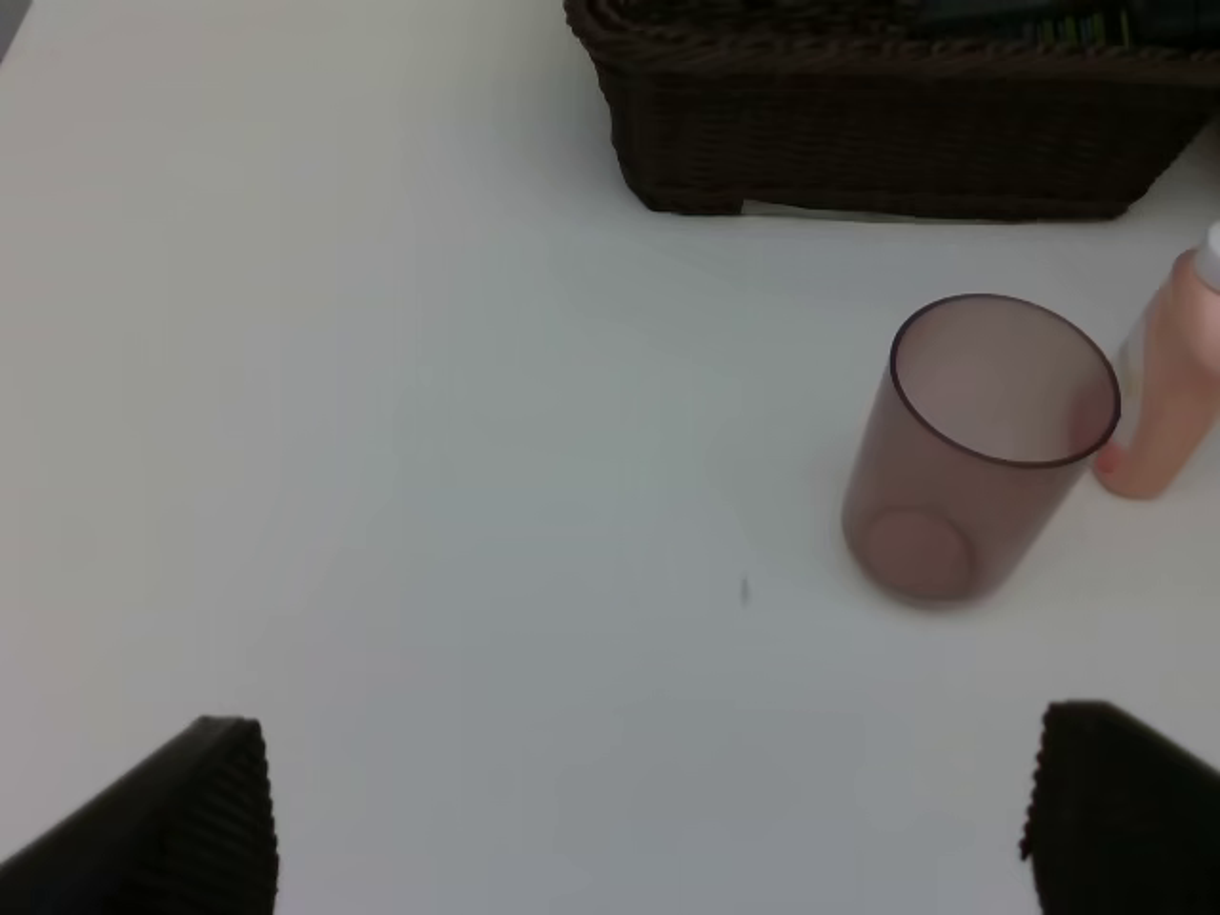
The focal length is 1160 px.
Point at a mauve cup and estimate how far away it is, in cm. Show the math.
Position in the image: (997, 399)
Opposite edges: (866, 573), (1053, 315)
Size in pixels = sqrt((1053 - 866)^2 + (573 - 315)^2) = 319 px
Real size: about 11.4 cm
Distance = focal length * real size / size in pixels = 1160 * 11.4 / 319 = 41.5 cm
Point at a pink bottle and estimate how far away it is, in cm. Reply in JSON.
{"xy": [1167, 366], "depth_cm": 42.6}
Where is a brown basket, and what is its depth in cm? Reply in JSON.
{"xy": [803, 103], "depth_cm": 48.8}
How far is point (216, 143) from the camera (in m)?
0.584
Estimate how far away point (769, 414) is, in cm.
49.1
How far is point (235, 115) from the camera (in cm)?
59.9
